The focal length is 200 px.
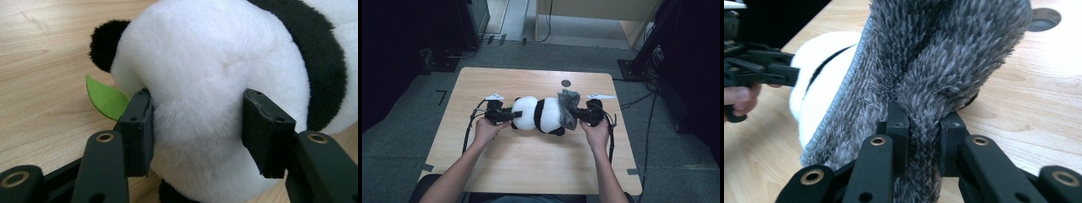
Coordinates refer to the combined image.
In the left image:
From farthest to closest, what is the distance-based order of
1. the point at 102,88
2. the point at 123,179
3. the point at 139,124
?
the point at 102,88 > the point at 139,124 > the point at 123,179

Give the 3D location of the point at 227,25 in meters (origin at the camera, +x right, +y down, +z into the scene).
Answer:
(0.022, -0.035, 0.091)

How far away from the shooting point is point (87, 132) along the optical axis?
0.146m

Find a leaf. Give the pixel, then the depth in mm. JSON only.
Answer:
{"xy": [106, 98], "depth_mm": 155}

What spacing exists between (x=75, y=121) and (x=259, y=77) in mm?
128

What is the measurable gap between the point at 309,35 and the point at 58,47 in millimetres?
189

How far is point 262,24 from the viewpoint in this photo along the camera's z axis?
0.316 ft

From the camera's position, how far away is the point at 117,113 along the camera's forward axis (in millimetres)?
147

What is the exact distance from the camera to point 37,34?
172mm

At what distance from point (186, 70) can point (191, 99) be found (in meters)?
0.013

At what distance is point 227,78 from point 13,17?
0.643 feet

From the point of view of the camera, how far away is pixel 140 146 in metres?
0.076

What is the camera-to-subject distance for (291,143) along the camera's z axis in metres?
0.070

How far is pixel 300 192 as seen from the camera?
0.065 meters

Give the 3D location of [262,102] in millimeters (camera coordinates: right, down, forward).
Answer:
(34, 0, 82)

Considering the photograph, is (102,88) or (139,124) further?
(102,88)

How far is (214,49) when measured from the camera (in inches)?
3.48

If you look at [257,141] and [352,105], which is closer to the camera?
[257,141]
